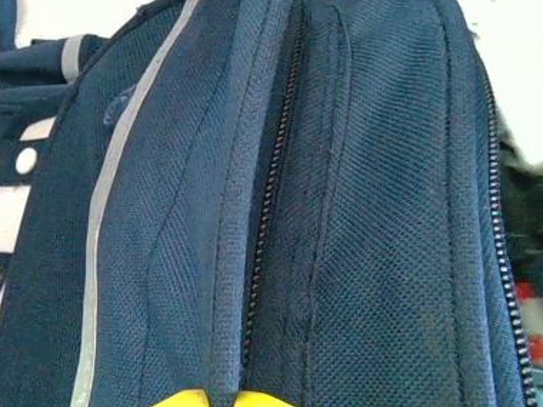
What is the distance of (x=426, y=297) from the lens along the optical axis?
106 millimetres

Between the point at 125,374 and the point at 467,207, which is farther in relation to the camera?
the point at 125,374

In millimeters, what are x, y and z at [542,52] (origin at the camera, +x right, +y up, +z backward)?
(197, 111, -431)

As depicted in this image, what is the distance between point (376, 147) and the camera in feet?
0.407

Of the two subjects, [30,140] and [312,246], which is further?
[30,140]

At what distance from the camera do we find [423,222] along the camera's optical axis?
11.2cm

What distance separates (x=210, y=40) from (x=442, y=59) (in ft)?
0.201

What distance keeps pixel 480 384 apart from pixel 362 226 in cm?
3.8

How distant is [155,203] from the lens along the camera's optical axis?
0.144m

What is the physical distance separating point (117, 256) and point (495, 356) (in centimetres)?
9.3

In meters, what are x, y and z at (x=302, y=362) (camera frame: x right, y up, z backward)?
(0.006, -0.031, -0.111)

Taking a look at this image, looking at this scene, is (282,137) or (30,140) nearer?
(282,137)

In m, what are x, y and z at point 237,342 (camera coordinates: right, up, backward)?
(-0.006, -0.023, -0.092)

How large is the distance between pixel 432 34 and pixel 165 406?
0.097m

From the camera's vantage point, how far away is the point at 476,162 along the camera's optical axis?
113mm

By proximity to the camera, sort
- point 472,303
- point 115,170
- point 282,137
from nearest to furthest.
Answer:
1. point 472,303
2. point 282,137
3. point 115,170

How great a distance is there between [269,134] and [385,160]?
0.025 metres

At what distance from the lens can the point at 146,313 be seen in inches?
5.31

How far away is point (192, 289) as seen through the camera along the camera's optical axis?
5.00 inches

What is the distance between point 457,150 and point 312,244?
3.5 cm

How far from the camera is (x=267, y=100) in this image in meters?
0.119

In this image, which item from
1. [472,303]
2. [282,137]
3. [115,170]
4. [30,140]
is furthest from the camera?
[30,140]

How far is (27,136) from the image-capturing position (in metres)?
0.324
